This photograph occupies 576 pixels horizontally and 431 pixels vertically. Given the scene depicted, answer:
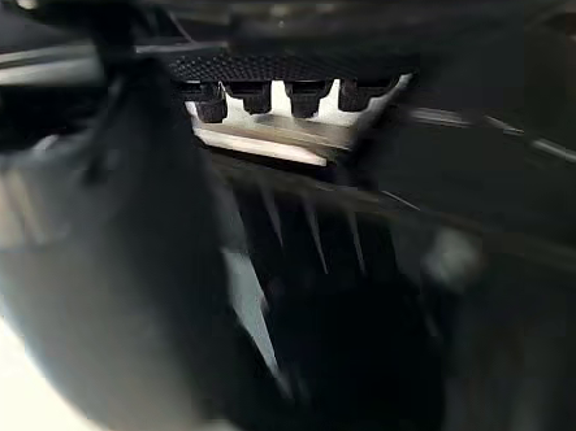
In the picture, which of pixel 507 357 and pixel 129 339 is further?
pixel 507 357

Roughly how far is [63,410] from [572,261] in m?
0.195

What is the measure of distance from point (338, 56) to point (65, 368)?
6.6cm

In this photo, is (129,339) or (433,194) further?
(433,194)

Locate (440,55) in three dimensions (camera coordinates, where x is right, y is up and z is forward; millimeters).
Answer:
(24, 26, 62)

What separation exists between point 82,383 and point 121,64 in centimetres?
4.7

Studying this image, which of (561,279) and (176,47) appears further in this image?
(561,279)

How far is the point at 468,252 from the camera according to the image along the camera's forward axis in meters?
0.128

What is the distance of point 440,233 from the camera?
129 millimetres

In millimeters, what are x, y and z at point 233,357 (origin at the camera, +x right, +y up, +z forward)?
(-9, -24, 68)

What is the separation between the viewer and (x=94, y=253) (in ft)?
0.164

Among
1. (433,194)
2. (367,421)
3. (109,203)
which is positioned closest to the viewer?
(109,203)

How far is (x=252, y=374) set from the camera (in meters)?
0.072

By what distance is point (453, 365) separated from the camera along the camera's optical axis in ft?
0.346

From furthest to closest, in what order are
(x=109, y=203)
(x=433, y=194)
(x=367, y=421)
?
1. (x=433, y=194)
2. (x=367, y=421)
3. (x=109, y=203)

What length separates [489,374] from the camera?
10.7 cm

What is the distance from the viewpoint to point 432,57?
0.065 meters

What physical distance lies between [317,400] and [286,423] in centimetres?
1.6

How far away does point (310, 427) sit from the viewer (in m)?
0.102

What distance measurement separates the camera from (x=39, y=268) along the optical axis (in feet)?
0.165

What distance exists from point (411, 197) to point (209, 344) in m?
0.091

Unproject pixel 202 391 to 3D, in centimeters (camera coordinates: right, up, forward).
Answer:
(-1.5, -3.0, 6.8)
